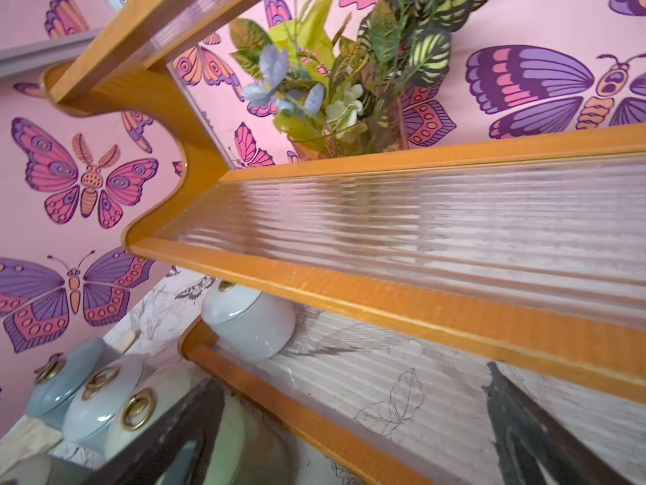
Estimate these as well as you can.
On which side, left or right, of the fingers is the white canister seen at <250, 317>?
left
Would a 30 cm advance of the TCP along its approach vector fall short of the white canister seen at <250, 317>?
nope
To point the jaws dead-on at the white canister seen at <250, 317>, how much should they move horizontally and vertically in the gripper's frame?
left 10.2 cm; down 9.7 cm
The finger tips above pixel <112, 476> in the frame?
yep
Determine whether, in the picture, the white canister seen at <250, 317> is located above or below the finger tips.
above
